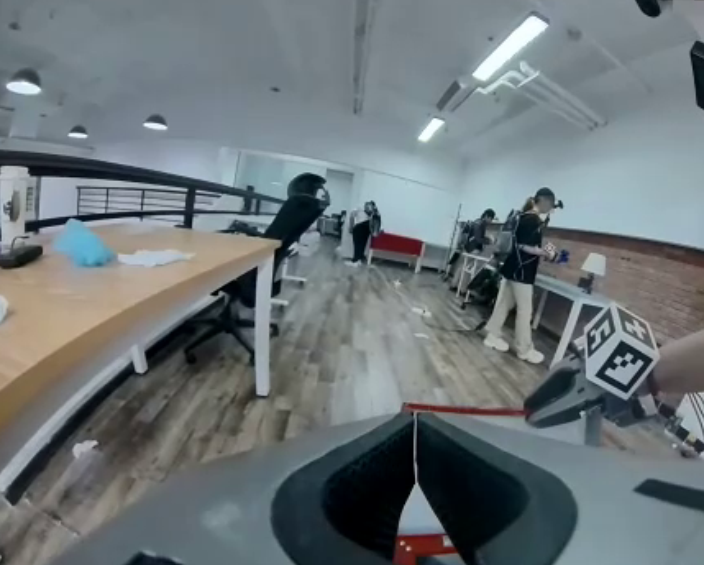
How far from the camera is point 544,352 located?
2.04 meters

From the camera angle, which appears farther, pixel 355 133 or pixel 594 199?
pixel 355 133

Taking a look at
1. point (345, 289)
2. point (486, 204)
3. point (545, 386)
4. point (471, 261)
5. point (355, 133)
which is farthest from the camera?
point (355, 133)

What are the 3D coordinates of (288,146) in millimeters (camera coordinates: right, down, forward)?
(-1455, -2874, 5088)

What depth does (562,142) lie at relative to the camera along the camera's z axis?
2387 mm

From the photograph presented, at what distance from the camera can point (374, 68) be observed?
10.946ft

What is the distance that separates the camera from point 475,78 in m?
2.15

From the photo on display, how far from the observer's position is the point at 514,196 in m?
3.45

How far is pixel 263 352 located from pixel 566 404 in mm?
1162

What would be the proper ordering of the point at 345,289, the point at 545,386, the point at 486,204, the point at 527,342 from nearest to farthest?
the point at 545,386 < the point at 527,342 < the point at 345,289 < the point at 486,204

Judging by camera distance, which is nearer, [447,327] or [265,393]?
[265,393]

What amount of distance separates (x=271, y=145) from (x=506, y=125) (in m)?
4.64

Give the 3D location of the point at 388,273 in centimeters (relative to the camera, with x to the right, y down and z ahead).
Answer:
(68.5, -17.7, 474.2)

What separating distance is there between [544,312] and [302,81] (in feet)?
19.50

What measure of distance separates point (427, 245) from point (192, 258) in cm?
540.8

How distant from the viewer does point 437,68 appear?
9.324 feet

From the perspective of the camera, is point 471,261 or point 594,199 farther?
point 471,261

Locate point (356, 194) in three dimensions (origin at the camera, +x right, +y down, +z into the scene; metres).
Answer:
(0.066, -1.934, 5.383)

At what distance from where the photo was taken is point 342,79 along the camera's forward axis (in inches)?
155.41

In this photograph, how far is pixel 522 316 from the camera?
188.1cm

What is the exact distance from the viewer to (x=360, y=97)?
430.0 cm

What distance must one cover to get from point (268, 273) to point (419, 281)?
12.571ft

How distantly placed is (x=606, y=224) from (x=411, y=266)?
427.8cm
